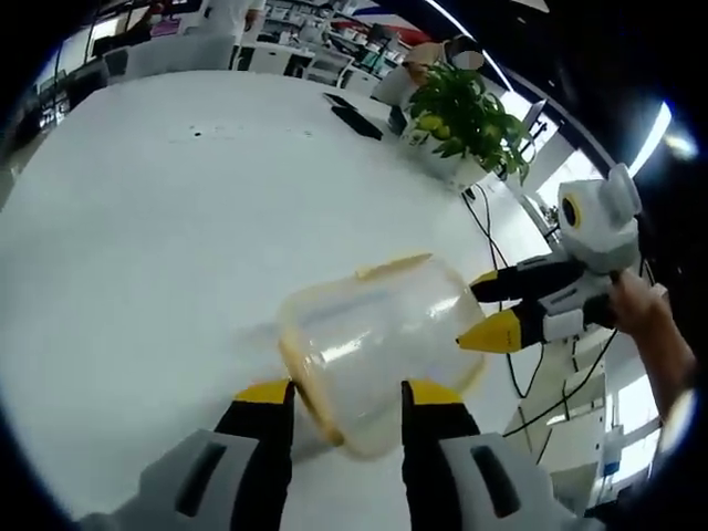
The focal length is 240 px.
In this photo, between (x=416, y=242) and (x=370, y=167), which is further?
(x=370, y=167)

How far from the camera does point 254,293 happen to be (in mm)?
189

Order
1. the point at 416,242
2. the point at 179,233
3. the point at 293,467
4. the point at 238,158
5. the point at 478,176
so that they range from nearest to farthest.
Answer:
the point at 293,467, the point at 179,233, the point at 238,158, the point at 416,242, the point at 478,176

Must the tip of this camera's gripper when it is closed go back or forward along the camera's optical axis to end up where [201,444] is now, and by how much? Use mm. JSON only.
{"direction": "back", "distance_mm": 79}

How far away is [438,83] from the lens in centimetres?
40.3

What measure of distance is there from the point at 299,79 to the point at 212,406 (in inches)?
39.65

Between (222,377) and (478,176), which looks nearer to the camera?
(222,377)

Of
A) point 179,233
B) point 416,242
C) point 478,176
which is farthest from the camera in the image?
point 478,176

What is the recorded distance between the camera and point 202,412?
0.119m

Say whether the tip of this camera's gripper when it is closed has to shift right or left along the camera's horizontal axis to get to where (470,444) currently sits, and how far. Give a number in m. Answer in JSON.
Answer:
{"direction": "right", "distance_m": 0.040}

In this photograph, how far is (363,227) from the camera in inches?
11.86

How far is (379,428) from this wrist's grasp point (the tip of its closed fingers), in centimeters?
7.8

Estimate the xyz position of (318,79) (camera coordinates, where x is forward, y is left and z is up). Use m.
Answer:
(2.082, 0.400, 2.355)

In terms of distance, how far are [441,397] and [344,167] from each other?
367 millimetres

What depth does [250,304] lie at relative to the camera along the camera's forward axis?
182 mm

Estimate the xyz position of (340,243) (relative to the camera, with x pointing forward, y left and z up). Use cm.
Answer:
(26.5, 1.3, 3.4)

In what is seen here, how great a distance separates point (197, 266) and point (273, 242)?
0.081m

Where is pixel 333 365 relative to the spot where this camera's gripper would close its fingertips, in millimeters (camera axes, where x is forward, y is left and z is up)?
(37, 10, -17)

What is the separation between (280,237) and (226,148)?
18.4cm

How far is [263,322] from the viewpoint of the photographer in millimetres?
180

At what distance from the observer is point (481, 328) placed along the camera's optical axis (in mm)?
143

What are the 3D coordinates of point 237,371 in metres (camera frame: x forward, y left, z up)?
(0.149, 0.085, -0.073)

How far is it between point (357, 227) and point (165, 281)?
9.02 inches

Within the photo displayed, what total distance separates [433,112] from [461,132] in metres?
0.084

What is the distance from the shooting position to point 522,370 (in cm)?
30.8

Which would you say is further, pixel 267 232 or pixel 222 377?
pixel 267 232

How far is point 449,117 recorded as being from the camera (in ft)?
1.402
